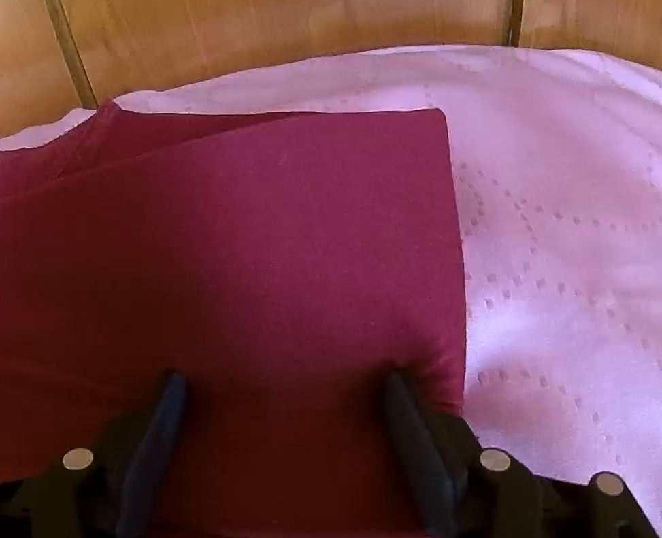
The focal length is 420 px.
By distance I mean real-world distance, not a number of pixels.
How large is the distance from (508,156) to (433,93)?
0.07 m

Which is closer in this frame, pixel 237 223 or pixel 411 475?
pixel 411 475

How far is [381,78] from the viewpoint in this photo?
24.2cm

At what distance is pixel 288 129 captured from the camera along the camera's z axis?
14.9 centimetres

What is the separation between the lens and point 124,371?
0.11 meters

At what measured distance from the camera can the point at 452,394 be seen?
112 mm

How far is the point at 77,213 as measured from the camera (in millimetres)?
133

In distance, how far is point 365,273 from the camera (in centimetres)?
12.6

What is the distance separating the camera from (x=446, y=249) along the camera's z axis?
13.1 cm

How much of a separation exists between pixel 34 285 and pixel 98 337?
3.7cm

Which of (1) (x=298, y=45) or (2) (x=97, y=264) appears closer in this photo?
(2) (x=97, y=264)

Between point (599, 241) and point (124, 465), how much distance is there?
0.19 meters

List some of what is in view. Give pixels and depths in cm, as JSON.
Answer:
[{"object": "maroon garment", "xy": [161, 258], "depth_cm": 12.7}, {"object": "pink cloth", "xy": [624, 245], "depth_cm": 15.2}]

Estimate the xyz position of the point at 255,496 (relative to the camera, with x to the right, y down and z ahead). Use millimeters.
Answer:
(-18, 57, 93)

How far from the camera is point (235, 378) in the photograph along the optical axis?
0.370 feet

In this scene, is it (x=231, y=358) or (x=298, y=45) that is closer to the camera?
(x=231, y=358)

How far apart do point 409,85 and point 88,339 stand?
0.22 metres

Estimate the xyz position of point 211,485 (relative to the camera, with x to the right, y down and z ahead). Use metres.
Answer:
(-0.030, 0.056, 0.094)
